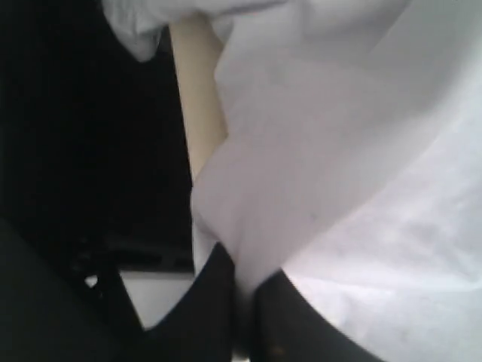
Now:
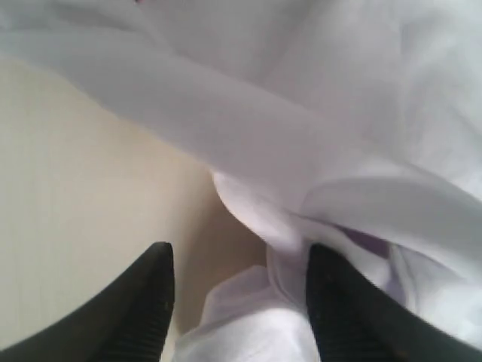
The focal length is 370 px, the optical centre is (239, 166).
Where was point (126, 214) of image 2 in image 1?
[406, 199]
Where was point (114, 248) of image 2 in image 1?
[405, 228]
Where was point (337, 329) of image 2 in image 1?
on the gripper
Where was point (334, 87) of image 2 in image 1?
out of view
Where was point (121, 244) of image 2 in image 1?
[409, 224]
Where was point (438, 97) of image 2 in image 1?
out of view
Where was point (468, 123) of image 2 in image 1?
out of view
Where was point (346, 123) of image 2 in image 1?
out of view
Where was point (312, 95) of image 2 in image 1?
out of view
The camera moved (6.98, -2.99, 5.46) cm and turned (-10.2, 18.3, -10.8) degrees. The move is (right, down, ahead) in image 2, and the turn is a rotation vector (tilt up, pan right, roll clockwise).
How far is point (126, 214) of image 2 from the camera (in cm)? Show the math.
Same point in image 1: (406, 199)
Lens distortion: small
Corrected for the turn = (406, 199) rotated by (10.2, -18.3, 10.8) degrees = (276, 150)
Shift in x = 276 − 126 = 150 px
Pixels from centre = 276 − 239 = 37 px
Depth = (focal length × move right − pixels from centre × move ahead) / shift = (370 × 6.98 − 37 × 5.46) / 150 = (2582.6 − 202.02) / 150 = 2380.58 / 150 = 15.9 cm
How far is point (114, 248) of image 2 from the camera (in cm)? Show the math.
Same point in image 1: (405, 228)
Lens distortion: small
Corrected for the turn = (405, 228) rotated by (10.2, -18.3, 10.8) degrees = (269, 176)
Shift in x = 269 − 114 = 155 px
Pixels from centre = 269 − 239 = 30 px
Depth = (focal length × move right − pixels from centre × move ahead) / shift = (370 × 6.98 − 30 × 5.46) / 155 = (2582.6 − 163.8) / 155 = 2418.8 / 155 = 15.6 cm
